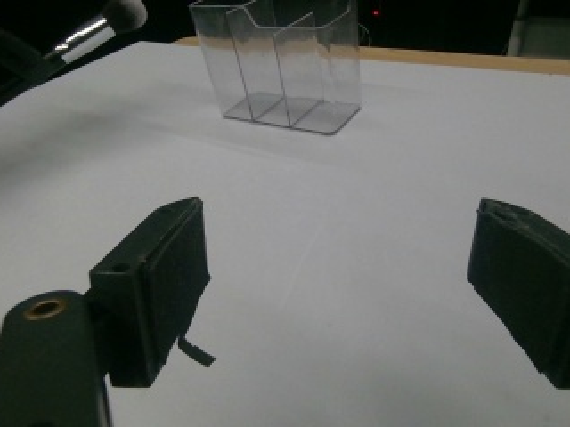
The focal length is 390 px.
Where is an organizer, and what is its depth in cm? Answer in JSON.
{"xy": [287, 66], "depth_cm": 29.9}
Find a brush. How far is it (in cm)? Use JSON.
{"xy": [95, 31], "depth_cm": 33.8}
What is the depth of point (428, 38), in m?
1.575
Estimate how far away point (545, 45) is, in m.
1.385
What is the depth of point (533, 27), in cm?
137.4
